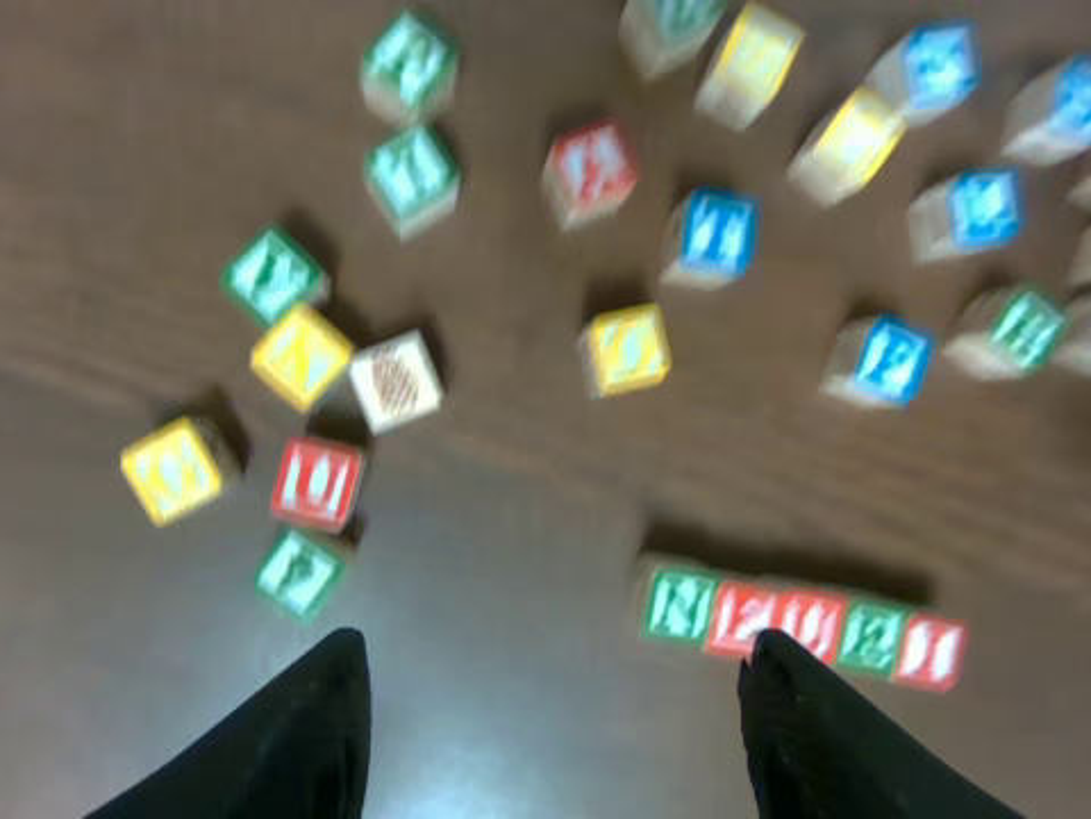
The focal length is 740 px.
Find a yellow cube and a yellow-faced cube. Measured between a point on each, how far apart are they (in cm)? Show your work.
Yellow cube: at (623, 340), depth ~ 31.7 cm
Yellow-faced cube: at (178, 465), depth ~ 29.3 cm
Gap across the image ~ 18.7 cm
Depth gap = 31.7 - 29.3 = 2.4 cm
Distance = sqrt(gap across the image**2 + depth gap**2) = sqrt(18.7**2 + 2.4**2) = 18.9 cm
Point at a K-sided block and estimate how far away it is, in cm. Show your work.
Pixel: (714, 219)
Edges: (669, 235), (755, 244)
Apparent span = sqrt((755 - 669)**2 + (244 - 235)**2) = 86 px
Physical span ~ 3.8 cm
Distance from the camera = focal length * physical span / apparent span = 740 * 3.8 / 86 = 32.7 cm
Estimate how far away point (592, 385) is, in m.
0.344
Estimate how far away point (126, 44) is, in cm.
31.8
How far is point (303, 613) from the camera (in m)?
0.299
